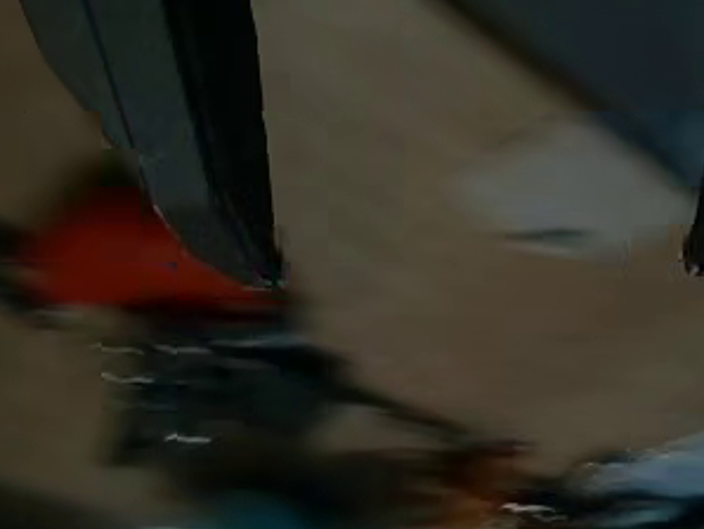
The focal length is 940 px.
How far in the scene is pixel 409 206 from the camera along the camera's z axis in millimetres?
193

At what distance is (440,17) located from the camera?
0.519 ft

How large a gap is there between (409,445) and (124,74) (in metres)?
0.207

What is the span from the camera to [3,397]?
0.264 metres

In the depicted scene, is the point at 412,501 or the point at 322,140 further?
the point at 412,501

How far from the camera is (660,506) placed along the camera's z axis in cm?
28.8

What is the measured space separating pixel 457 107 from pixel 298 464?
144mm

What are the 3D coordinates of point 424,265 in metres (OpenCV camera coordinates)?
(0.016, 0.000, 0.207)

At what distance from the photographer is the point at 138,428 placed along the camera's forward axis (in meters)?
0.270

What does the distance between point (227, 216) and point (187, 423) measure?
184mm

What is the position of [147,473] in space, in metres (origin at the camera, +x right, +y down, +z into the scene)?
(-0.062, 0.064, 0.292)

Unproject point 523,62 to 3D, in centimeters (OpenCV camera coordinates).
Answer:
(3.0, -3.4, 16.7)

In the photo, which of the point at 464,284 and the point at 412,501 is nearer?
the point at 464,284

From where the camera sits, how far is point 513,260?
20.3cm

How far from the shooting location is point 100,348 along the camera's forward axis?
0.783 feet

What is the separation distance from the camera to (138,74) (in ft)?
0.252

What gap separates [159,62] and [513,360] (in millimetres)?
172

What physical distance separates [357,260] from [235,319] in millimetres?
37

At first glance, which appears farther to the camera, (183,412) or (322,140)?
(183,412)

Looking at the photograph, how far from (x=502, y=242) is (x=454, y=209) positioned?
14 millimetres

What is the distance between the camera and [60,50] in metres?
0.076
